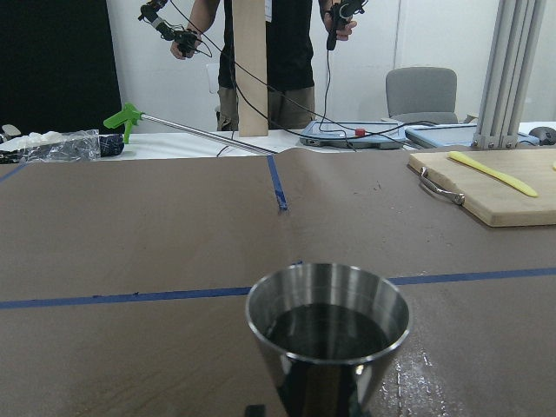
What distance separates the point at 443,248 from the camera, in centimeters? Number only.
38.7
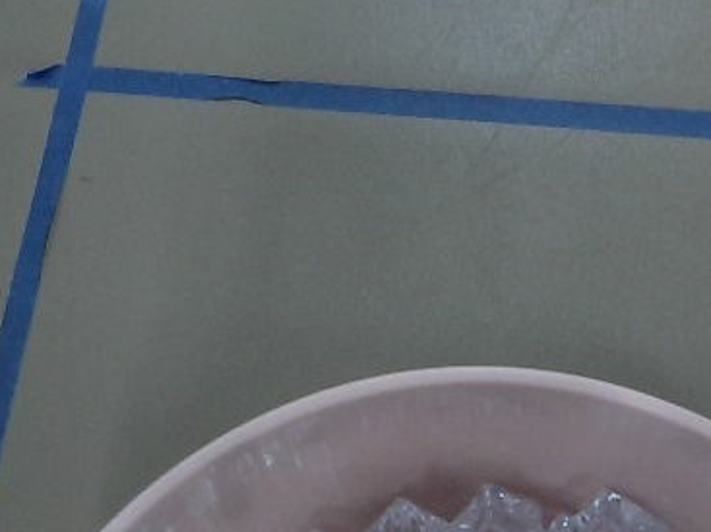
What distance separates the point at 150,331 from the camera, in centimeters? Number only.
29.1
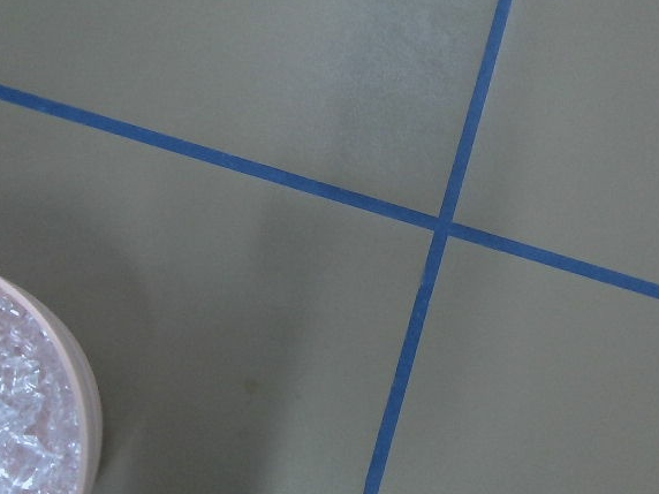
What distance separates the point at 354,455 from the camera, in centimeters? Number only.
34.9
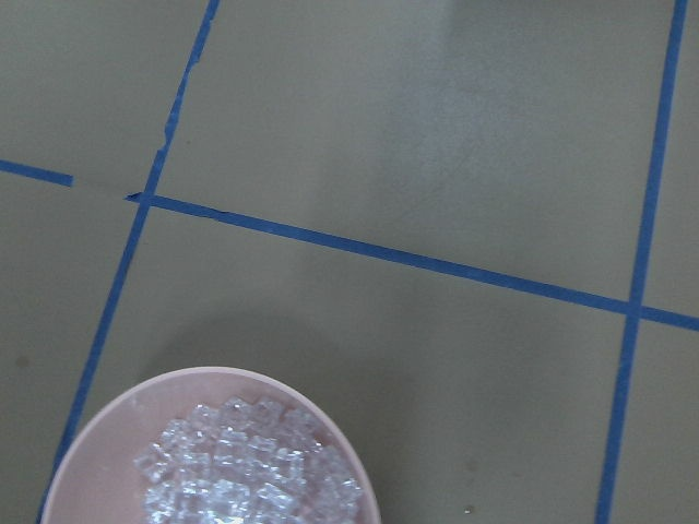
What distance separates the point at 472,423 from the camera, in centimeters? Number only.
37.7
